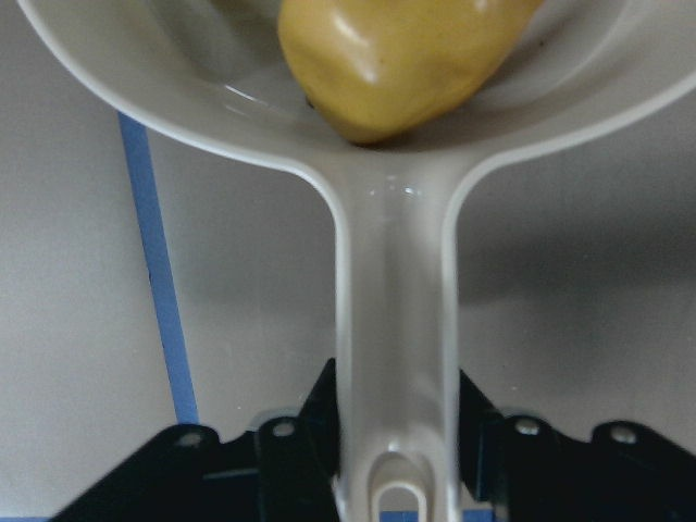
> How far off is pixel [261, 106] from whoever took this picture? Measure in centimetres. Number only.
18.1
> I want to know how far pixel [134, 113] is from the camera. Measure in centimetres. Number only.
13.8
> Nearer to camera: pixel [636, 284], or pixel [305, 74]?
pixel [305, 74]
> Need depth of pixel [569, 46] from the camera. Measure in centimetres. Number only.
17.1
